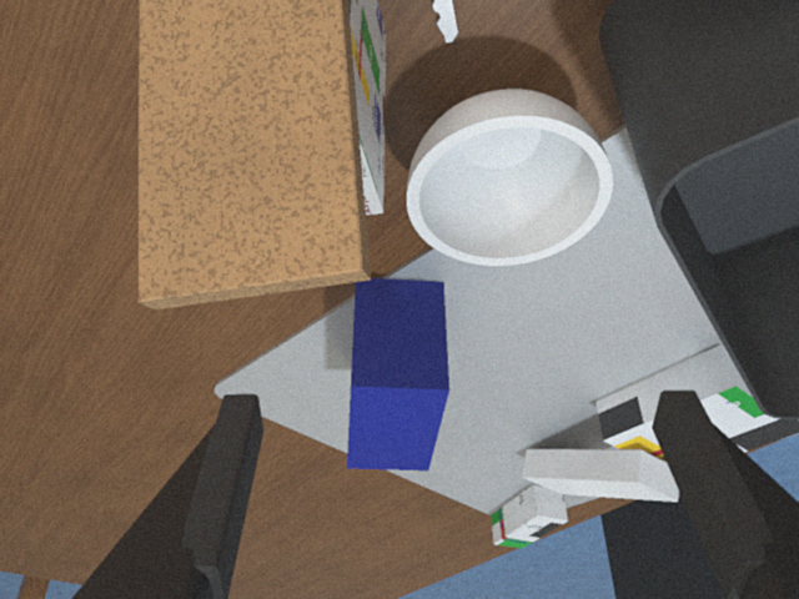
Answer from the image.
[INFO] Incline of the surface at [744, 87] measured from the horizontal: 90°
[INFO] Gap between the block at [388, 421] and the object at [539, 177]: 0.06m
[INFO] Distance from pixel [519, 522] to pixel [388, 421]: 0.28m
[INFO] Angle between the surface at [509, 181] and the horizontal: 43°
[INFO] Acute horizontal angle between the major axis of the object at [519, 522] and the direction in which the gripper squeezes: 66°
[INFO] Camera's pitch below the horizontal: 38°
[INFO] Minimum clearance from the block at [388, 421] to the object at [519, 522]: 0.20m
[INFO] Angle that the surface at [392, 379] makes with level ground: 90°
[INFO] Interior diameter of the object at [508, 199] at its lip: 0.07m
